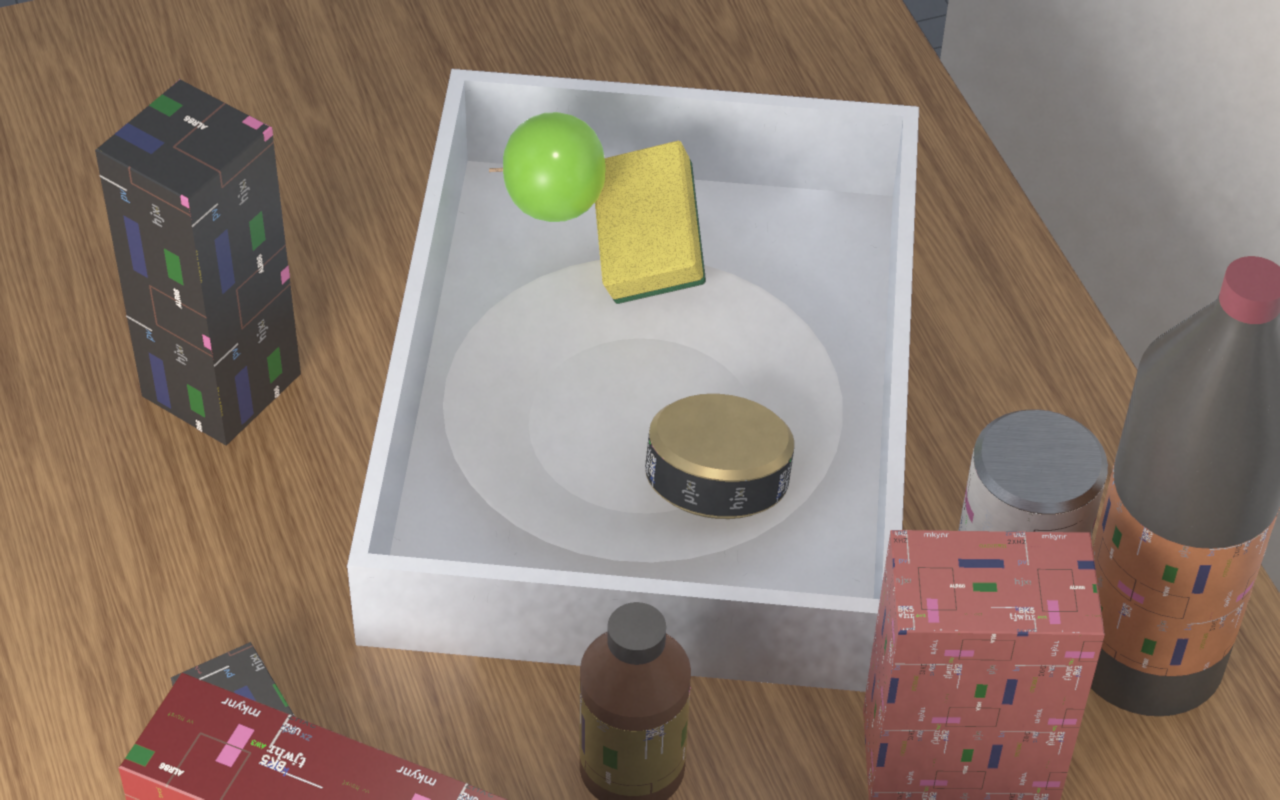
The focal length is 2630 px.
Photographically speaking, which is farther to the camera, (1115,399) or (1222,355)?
(1115,399)

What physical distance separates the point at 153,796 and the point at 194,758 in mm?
25

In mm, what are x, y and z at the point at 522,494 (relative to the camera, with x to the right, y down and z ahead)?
(-69, 55, 1540)

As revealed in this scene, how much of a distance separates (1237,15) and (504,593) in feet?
2.137

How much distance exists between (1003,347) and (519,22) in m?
0.430

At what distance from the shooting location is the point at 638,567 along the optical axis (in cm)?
152.5

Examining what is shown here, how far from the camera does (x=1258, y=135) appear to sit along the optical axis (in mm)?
1734

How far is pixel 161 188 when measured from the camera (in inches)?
56.26

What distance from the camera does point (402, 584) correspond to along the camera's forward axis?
1440mm

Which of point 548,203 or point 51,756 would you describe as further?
point 548,203

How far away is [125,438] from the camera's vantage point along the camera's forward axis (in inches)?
62.33

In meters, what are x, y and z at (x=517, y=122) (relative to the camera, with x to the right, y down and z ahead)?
(-0.080, -0.180, 1.707)

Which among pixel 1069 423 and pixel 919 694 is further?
pixel 1069 423

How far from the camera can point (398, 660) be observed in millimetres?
1483

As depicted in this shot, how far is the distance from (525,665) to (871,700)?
19.9 cm

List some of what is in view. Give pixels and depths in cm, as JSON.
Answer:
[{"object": "plate", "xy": [598, 392], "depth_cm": 160.5}, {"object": "box", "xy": [980, 664], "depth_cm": 132.1}]

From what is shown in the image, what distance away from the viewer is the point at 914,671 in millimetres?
1326

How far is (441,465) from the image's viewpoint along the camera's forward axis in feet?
5.154
